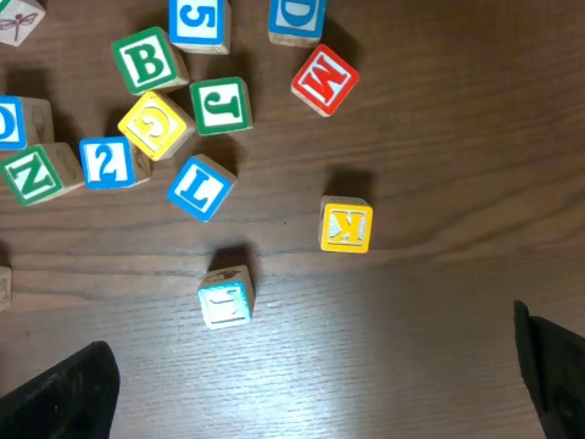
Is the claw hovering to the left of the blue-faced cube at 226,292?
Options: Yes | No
No
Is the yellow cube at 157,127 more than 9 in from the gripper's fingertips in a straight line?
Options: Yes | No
No
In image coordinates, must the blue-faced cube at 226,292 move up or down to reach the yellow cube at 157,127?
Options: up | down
up
